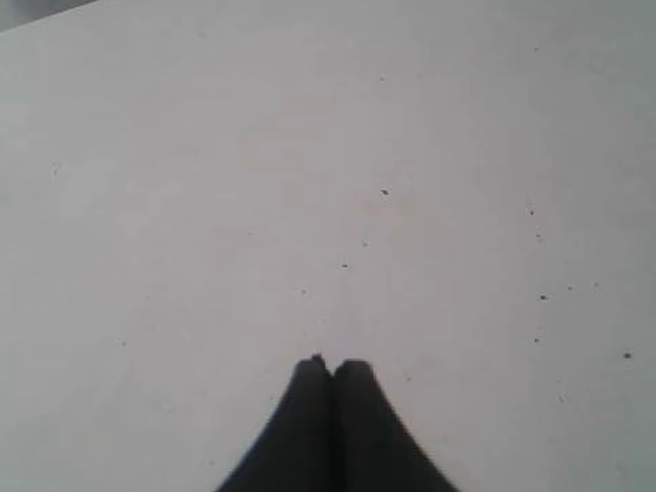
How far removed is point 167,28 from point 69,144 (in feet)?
0.50

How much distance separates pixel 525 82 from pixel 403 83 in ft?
0.26

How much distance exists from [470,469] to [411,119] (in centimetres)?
23.4

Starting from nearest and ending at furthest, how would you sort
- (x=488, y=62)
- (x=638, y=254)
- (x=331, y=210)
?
(x=638, y=254)
(x=331, y=210)
(x=488, y=62)

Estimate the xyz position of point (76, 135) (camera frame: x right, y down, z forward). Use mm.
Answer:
(-193, -85, 520)

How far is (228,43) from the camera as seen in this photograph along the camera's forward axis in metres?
0.55

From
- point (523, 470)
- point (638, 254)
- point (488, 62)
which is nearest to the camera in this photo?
point (523, 470)

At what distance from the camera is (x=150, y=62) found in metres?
0.57

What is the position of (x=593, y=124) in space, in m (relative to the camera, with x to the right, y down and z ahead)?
(0.148, -0.068, 0.380)

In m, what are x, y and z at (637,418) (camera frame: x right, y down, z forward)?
(0.114, 0.063, 0.254)

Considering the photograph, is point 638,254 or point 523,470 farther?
point 638,254

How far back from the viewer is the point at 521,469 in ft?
0.83

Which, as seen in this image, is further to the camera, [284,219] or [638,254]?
[284,219]

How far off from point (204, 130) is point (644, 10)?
0.30 metres

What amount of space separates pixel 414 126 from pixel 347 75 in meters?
0.08

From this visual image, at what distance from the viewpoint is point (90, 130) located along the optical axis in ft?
1.70

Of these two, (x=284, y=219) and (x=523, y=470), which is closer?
(x=523, y=470)

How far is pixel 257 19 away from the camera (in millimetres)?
564

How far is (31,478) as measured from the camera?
311 mm

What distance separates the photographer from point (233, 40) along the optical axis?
553 millimetres

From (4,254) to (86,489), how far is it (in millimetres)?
205

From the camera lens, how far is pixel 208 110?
494mm

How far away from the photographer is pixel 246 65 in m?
0.52
